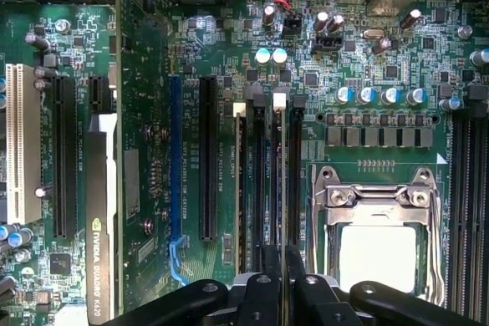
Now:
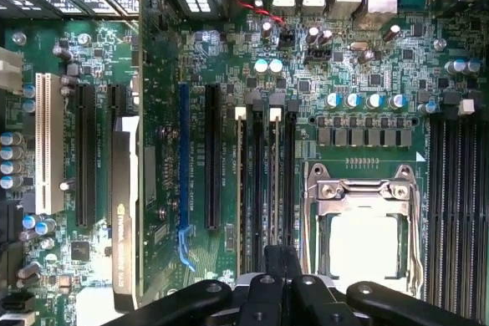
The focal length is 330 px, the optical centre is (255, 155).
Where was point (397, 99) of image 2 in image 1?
[417, 93]
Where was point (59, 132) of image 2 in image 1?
[34, 131]
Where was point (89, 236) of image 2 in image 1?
[70, 248]
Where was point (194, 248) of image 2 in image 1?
[187, 261]
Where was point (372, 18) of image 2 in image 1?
[389, 2]
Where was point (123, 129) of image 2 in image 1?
[99, 129]
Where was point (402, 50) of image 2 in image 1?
[422, 38]
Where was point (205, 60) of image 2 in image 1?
[199, 50]
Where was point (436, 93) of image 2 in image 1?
[460, 87]
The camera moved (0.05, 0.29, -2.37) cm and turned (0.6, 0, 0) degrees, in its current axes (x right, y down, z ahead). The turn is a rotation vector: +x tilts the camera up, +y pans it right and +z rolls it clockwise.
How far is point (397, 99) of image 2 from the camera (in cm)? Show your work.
Match in image 1: (417, 93)
Lens distortion: small
Corrected for the turn = (417, 93) rotated by (-0.6, 0, 0) degrees = (417, 97)
Disparity in x = 417 - 397 = 20 px
Pixels from centre = 417 - 255 = 162 px
Depth = (focal length · move right - pixels from centre · move ahead) / disparity = (330 · 0.05 - 162 · (-2.37)) / 20 = (16.5 - (-383.94)) / 20 = 400.44 / 20 = 20.0 cm
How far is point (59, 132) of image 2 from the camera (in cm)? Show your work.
Match in image 1: (34, 131)
Lens distortion: small
Corrected for the turn = (34, 131) rotated by (-0.6, 0, 0) degrees = (34, 134)
Disparity in x = 34 - 59 = -25 px
Pixels from centre = 34 - 255 = -221 px
Depth = (focal length · move right - pixels from centre · move ahead) / disparity = (330 · 0.05 - (-221) · (-2.37)) / (-25) = (16.5 - 523.77) / (-25) = -507.27 / (-25) = 20.3 cm
